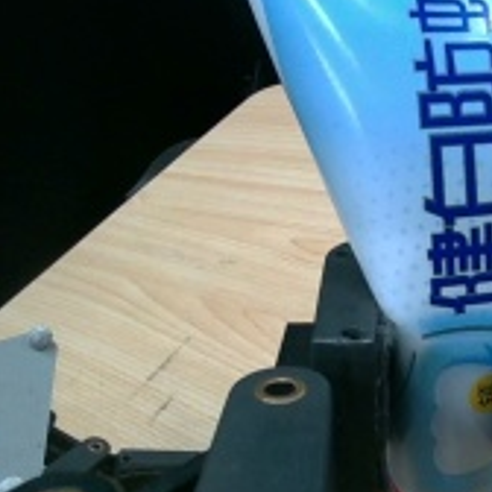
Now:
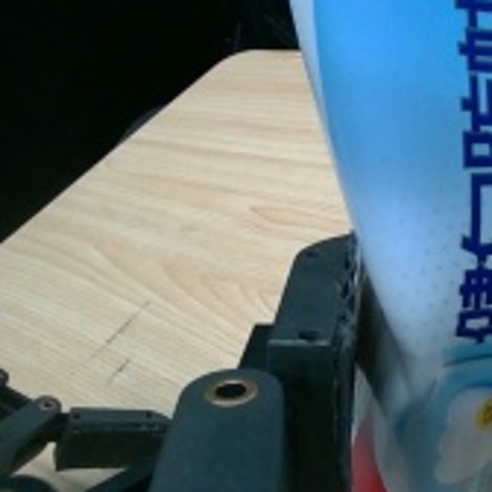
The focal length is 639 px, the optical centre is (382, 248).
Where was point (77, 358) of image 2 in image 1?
[117, 396]
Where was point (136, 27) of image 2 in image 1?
[157, 67]
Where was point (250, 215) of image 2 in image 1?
[290, 247]
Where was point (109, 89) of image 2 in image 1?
[130, 127]
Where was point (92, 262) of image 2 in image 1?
[129, 296]
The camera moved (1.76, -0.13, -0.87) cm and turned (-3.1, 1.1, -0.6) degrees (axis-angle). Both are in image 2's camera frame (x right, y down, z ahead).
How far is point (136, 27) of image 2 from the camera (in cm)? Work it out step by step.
In image 1: (157, 67)
Lens distortion: small
Corrected for the turn = (157, 67) rotated by (3.1, -1.1, 0.6) degrees = (141, 25)
Disparity in x = 141 - 136 = 5 px, too small to triangulate
Estimated depth ≈ 150.0 cm
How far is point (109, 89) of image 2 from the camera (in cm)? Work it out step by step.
In image 1: (130, 127)
Lens distortion: small
Corrected for the turn = (130, 127) rotated by (3.1, -1.1, 0.6) degrees = (114, 87)
Disparity in x = 114 - 109 = 5 px, too small to triangulate
Estimated depth ≈ 149.3 cm
